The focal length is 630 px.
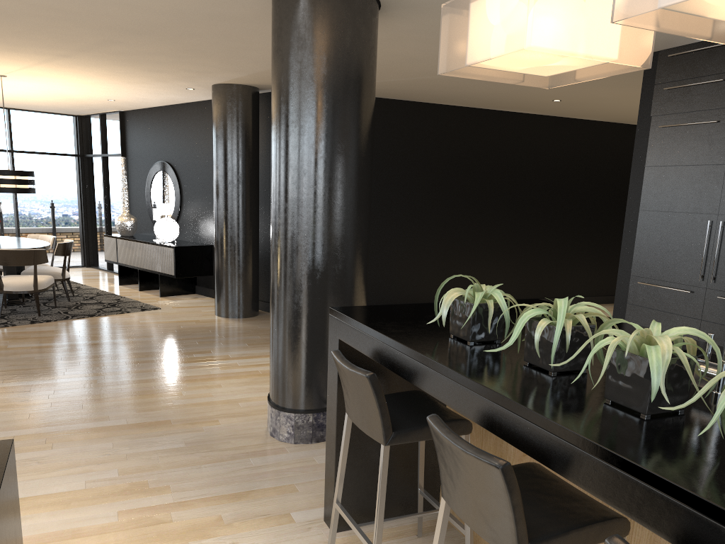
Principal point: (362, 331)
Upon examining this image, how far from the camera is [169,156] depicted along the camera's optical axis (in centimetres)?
944

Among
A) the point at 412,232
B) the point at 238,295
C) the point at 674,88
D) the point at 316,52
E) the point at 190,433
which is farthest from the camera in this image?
the point at 412,232

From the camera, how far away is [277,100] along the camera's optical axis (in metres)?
3.62

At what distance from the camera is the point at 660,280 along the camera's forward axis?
4896 millimetres

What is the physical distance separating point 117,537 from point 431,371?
1781 mm

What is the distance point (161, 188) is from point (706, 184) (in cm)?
774

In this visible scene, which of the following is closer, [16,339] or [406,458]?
[406,458]

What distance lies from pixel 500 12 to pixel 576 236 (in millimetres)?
7874

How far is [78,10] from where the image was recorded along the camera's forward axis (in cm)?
434

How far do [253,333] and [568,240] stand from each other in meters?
5.11

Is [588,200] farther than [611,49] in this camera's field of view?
Yes

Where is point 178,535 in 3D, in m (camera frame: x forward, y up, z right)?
(2.89, -0.94, -0.85)

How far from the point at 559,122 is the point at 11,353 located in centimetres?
749

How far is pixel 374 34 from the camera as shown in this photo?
12.6 feet

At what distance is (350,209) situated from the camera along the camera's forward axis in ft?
12.6

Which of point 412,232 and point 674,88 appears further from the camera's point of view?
point 412,232

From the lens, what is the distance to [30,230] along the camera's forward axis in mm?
11068

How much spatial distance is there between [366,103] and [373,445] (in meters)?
2.12

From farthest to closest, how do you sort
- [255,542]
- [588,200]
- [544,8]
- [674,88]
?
[588,200] → [674,88] → [255,542] → [544,8]

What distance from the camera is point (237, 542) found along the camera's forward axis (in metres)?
2.85

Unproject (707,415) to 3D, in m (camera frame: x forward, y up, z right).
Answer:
(1.57, -0.21, 0.87)

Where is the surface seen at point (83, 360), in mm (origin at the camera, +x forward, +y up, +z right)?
(5653, -262, -2520)

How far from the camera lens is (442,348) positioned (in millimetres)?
2160
